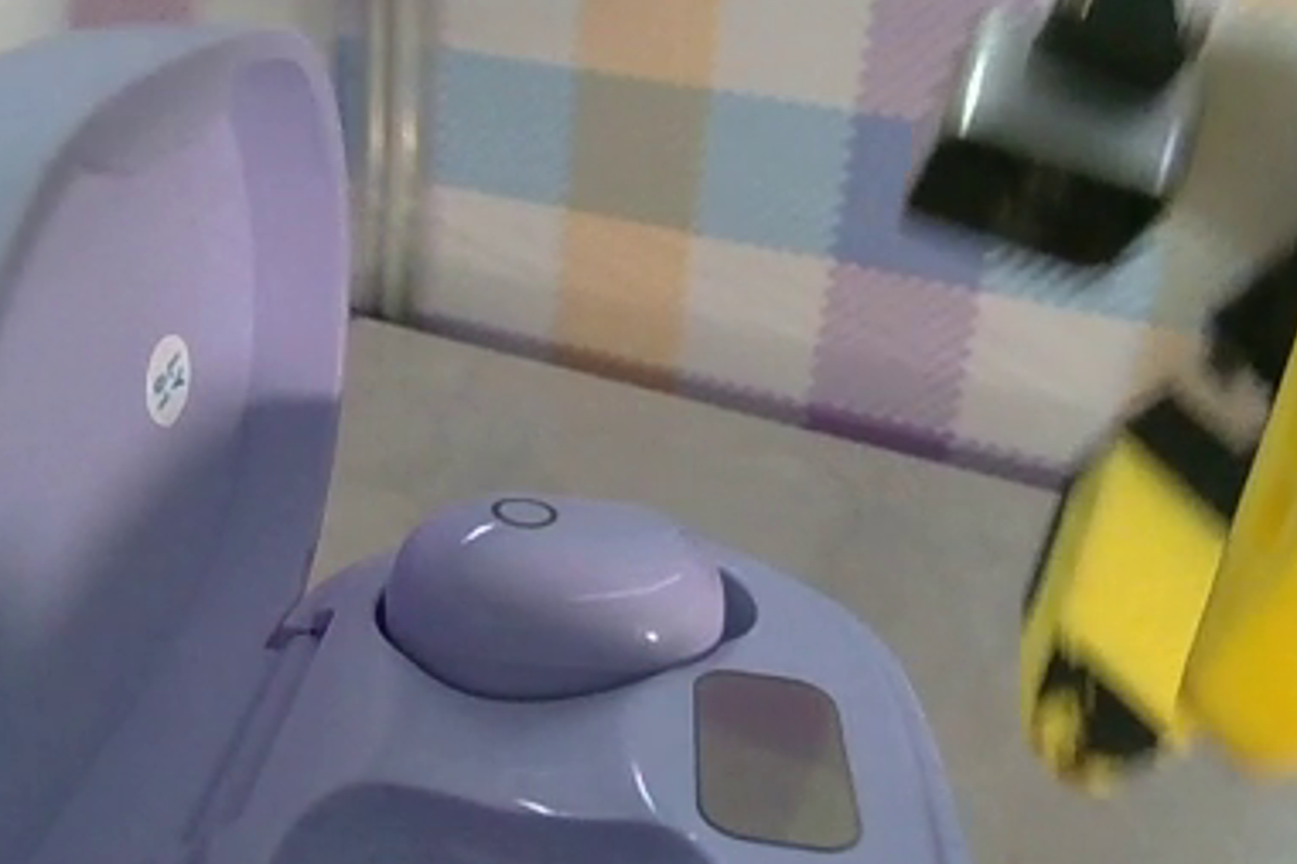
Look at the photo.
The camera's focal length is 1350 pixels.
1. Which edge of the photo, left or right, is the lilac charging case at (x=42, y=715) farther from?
Right
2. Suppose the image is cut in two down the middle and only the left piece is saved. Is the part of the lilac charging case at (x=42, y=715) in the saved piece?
Yes
